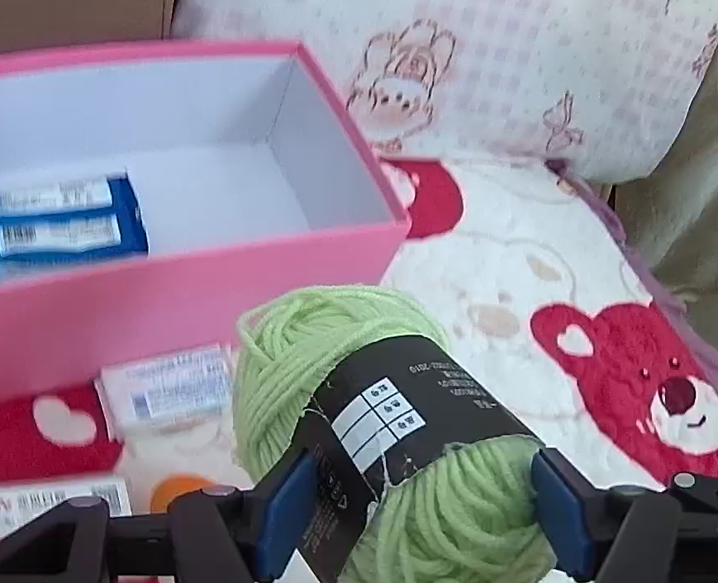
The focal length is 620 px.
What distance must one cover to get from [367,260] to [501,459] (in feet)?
0.884

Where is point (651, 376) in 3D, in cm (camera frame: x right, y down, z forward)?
(26.8, 7.7, 51.9)

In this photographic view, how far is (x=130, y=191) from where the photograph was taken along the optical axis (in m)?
0.451

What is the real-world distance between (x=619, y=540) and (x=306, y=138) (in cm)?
44.6

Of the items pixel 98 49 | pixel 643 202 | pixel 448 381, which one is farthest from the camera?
pixel 643 202

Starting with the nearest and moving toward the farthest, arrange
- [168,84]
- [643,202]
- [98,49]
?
1. [98,49]
2. [168,84]
3. [643,202]

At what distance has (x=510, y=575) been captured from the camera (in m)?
0.129

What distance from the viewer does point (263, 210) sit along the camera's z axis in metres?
0.501

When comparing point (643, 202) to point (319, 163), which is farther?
point (643, 202)

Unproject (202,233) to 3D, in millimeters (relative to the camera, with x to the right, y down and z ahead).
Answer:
(-122, -45, 466)

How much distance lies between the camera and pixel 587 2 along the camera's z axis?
1.805 ft

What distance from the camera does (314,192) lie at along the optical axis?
1.608 ft

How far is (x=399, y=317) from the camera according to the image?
0.164 meters

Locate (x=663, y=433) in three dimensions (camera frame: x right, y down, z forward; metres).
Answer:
(0.264, 0.123, 0.482)

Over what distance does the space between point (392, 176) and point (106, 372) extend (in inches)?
13.24

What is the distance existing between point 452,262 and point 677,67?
0.415 meters

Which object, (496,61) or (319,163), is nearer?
(319,163)

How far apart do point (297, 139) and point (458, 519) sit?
423mm

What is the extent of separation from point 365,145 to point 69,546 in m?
0.366

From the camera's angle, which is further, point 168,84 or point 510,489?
point 168,84

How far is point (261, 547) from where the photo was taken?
102mm

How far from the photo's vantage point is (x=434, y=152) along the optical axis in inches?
24.43

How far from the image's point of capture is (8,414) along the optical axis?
33.3cm
